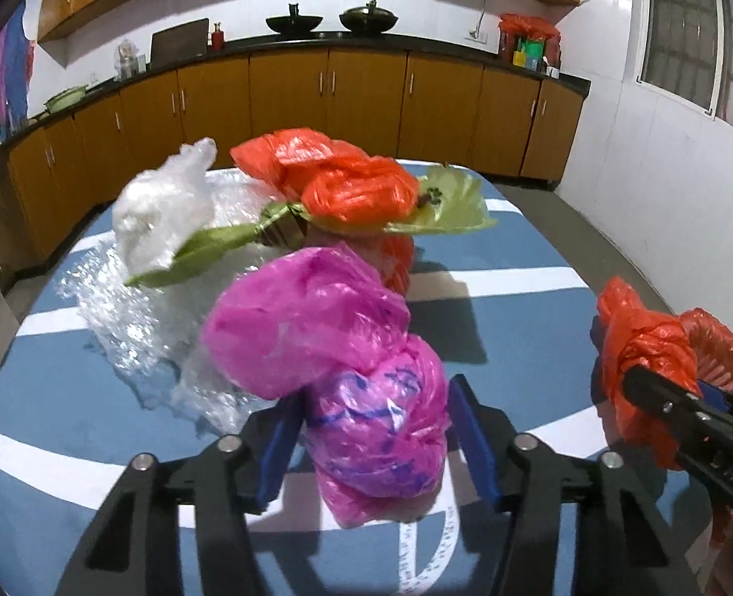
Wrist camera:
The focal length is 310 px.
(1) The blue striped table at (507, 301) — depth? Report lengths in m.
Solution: Its depth is about 0.205 m.
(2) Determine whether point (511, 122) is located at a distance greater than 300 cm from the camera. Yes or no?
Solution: No.
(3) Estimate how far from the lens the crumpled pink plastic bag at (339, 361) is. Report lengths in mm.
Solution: The crumpled pink plastic bag at (339, 361) sits about 101 mm away.
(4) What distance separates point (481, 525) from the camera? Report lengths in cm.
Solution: I'd estimate 9.9 cm.
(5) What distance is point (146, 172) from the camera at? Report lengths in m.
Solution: It's roughly 0.168 m from the lens.
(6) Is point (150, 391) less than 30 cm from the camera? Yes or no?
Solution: Yes.
